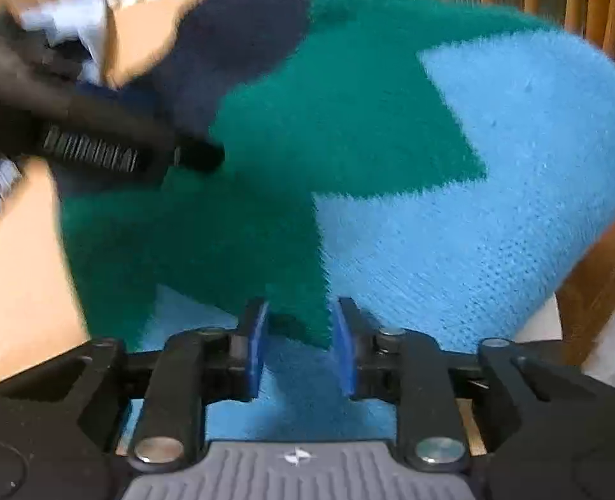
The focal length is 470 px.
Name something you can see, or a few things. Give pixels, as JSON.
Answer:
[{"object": "sweater", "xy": [412, 167]}]

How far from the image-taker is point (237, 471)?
5.6 centimetres

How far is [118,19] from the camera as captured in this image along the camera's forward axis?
1.493 ft

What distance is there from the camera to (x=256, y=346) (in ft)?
0.34

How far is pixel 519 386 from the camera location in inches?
2.87

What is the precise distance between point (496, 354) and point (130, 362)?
71 mm

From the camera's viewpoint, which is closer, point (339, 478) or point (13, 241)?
point (339, 478)

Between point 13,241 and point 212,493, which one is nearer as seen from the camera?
point 212,493

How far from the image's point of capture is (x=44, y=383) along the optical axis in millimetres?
74

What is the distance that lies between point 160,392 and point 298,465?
2.7 cm

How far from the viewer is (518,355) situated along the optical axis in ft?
0.28

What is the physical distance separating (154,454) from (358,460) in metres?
0.03

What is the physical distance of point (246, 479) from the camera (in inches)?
2.16

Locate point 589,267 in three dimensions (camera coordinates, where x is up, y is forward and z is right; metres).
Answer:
(-0.024, 0.410, 0.278)

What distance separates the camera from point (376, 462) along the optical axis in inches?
2.30

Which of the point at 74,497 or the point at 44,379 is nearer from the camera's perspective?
the point at 74,497

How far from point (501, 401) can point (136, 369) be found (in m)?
0.07

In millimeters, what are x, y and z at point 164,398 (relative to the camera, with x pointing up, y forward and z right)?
(-24, 71, -23)
